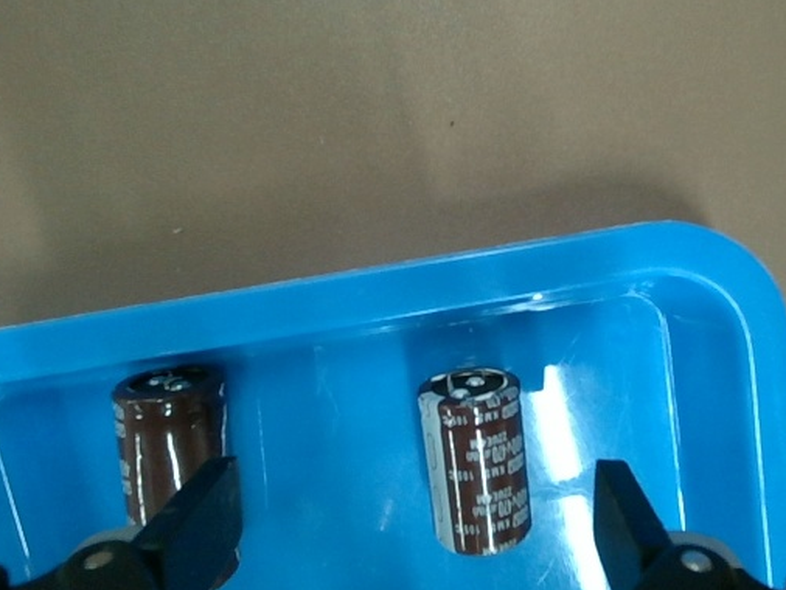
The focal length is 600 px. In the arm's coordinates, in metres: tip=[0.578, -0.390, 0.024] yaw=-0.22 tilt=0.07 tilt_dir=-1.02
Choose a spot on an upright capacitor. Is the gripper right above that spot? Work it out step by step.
Upright capacitor: at (480, 461)
Where the gripper would land: (419, 444)
Gap right in the image ≈ 0.018 m
Gap up in the image ≈ 0.008 m, after correcting for the viewing angle (in raw pixels, the point is below the landing spot)
Image right, in the arm's axes = (cos(yaw), sin(yaw)) = (cos(-0.22), sin(-0.22)) = (0.976, -0.218)
Image up, in the arm's axes = (-sin(yaw), cos(yaw)) = (0.218, 0.976)
Move = gap right × image right + gap up × image up = 0.018 × (0.976, -0.218) + 0.008 × (0.218, 0.976) = (0.019, 0.004) m
Goal = tip + move = (0.578, -0.390) + (0.019, 0.004) = (0.597, -0.386) m
Distance to move = √(0.019² + 0.004²) = 0.019 m
Lined up (within 0.02 m)? 0.019 < 0.02, so yes
